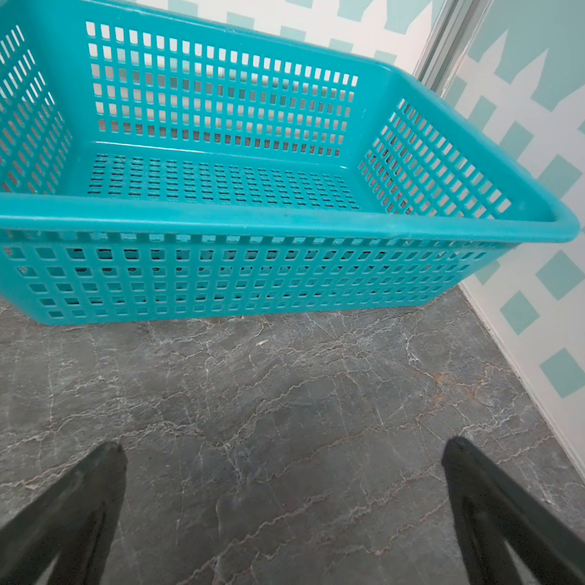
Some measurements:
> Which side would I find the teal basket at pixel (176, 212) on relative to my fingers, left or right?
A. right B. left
B
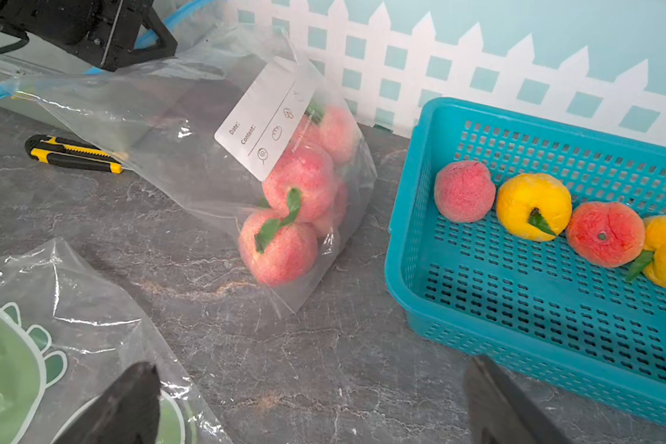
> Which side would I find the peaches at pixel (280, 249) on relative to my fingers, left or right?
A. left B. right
A
